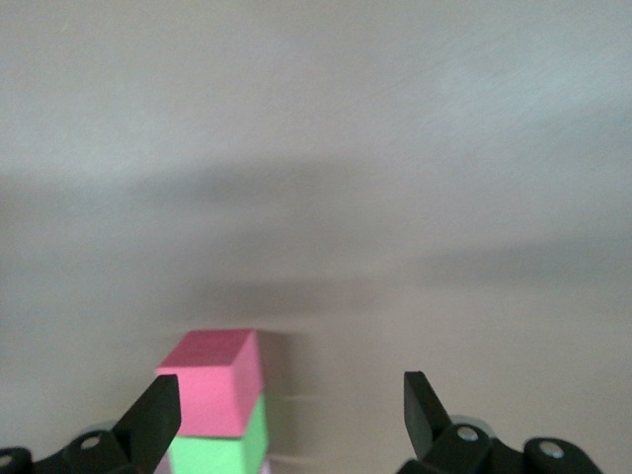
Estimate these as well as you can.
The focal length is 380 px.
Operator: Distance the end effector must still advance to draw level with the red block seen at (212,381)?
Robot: About 0.105 m.
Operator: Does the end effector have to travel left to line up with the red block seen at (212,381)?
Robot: Yep.
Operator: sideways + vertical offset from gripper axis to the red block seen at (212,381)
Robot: Left: 0.064 m, down: 0.056 m.
